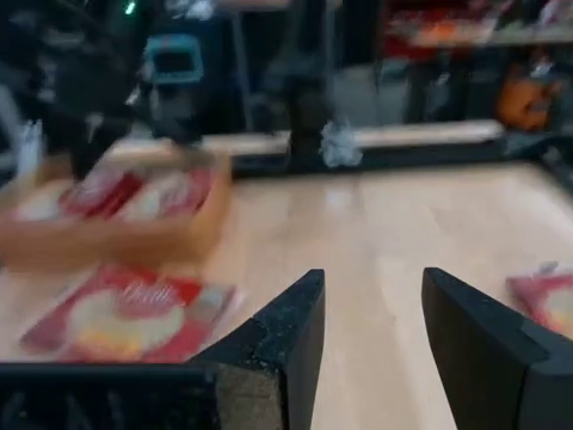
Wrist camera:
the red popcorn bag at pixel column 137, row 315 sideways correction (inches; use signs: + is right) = -7.4
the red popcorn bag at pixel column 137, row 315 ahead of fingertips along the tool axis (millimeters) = 196
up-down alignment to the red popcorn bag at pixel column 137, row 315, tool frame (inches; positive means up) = -5.8
